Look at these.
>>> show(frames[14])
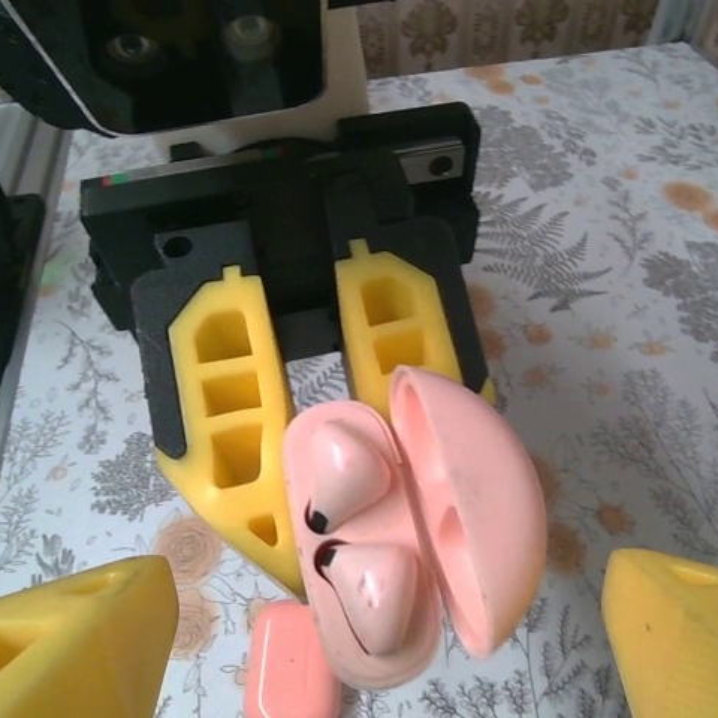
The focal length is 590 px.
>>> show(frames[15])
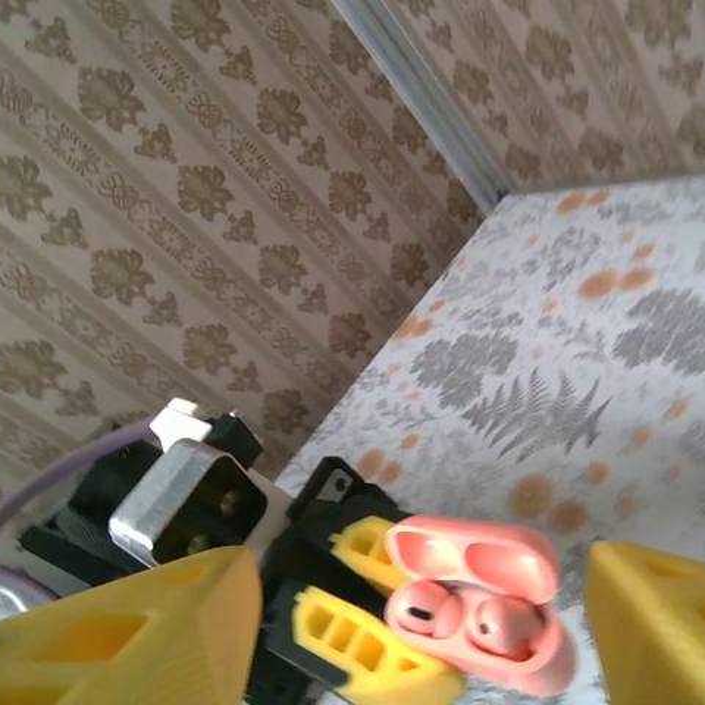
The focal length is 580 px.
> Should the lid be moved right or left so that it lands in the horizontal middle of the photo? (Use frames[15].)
left
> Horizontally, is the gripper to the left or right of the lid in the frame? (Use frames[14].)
left
